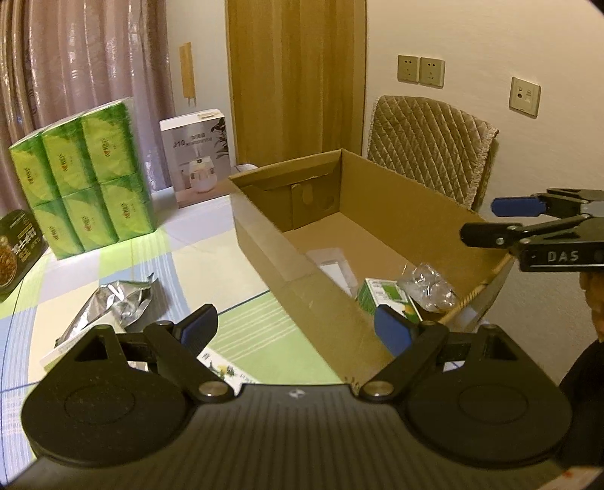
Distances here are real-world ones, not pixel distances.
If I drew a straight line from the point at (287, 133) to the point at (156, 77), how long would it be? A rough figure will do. Roughly 88 cm
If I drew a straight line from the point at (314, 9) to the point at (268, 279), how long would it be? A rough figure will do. Roughly 77 cm
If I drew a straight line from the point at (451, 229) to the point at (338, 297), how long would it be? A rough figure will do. Roughly 21 cm
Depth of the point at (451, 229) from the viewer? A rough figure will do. Roughly 32 cm
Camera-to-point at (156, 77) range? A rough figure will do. Roughly 110 cm
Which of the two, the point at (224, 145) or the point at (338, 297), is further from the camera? The point at (224, 145)
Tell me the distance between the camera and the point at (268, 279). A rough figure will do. Roughly 37 cm
